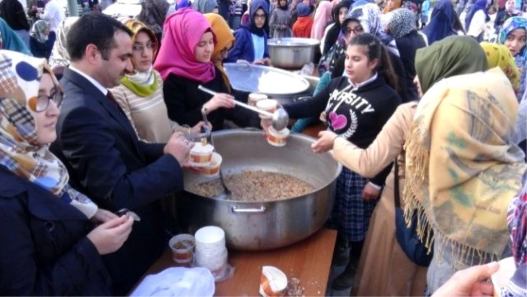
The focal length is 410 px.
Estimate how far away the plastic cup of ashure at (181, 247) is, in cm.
143.9
